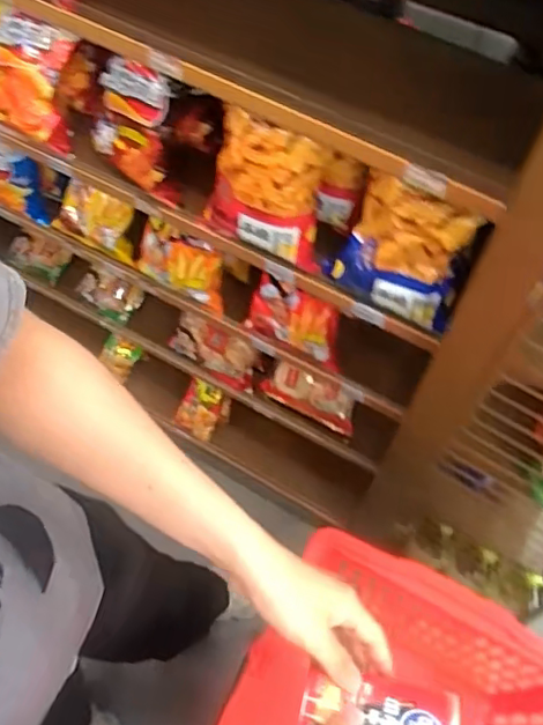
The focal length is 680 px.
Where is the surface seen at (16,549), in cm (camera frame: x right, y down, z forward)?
(-21.1, 15.3, 57.3)

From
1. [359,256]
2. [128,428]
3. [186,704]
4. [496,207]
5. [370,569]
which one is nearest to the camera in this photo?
[128,428]

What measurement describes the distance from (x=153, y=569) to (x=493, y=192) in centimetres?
76.4

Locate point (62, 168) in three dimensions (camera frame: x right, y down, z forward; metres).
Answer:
(-0.299, -0.279, 0.947)

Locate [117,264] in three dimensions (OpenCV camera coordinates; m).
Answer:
(-0.264, -0.170, 1.142)

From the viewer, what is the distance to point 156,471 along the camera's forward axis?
0.495 metres

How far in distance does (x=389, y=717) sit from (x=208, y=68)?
62.1 centimetres

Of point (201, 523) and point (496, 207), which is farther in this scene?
point (496, 207)

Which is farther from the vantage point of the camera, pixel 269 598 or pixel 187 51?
pixel 187 51

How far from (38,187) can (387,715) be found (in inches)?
38.50

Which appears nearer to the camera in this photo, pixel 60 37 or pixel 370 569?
pixel 370 569

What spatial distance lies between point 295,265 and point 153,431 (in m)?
0.409

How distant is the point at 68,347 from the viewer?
0.490m

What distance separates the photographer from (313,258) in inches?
33.53

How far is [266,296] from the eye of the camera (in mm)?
1013

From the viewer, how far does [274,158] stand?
74.6cm

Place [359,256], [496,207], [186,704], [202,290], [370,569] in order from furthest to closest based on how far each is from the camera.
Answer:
1. [186,704]
2. [202,290]
3. [359,256]
4. [370,569]
5. [496,207]

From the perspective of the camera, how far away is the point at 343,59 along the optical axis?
0.833m

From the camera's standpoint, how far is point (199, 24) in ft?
2.768

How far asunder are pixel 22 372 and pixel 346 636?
0.330 metres

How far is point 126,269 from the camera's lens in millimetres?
1145

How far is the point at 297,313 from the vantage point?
1.000 metres

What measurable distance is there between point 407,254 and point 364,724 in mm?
457
